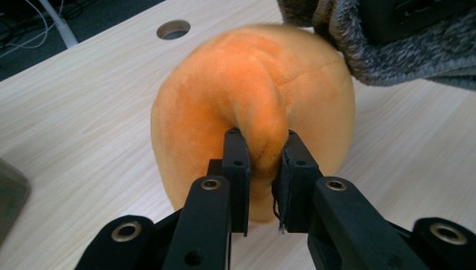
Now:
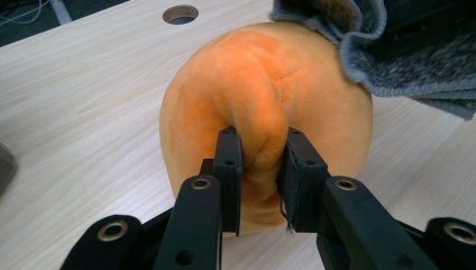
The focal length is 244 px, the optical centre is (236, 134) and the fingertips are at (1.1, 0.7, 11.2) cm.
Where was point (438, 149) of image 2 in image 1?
[431, 139]
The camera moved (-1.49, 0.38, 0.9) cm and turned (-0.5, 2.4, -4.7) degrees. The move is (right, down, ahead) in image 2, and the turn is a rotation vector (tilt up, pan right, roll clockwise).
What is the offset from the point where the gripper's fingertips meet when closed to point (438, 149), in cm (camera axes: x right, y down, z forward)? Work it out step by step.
Same point in image 1: (431, 139)
Lens distortion: small
Without the rotation = (431, 139) rotated by (0.5, -2.4, 4.7) degrees = (414, 152)
Disparity in x = 414 - 438 = -24 px
Pixels from centre = 414 - 236 = 178 px
Depth = (focal length × move right - pixels from centre × move ahead) / disparity = (244 × (-1.49) - 178 × 0.9) / (-24) = (-363.56 - 160.2) / (-24) = -523.76 / (-24) = 21.8 cm
Right of the camera ≈ 18.2 cm
Down from the camera ≈ 1.3 cm
From the fingertips = (right, down, depth) - fingertips = (18.2, 1.3, 21.8) - (1.1, 0.7, 11.2) = (17.1, 0.6, 10.6) cm
Between the fingers? no
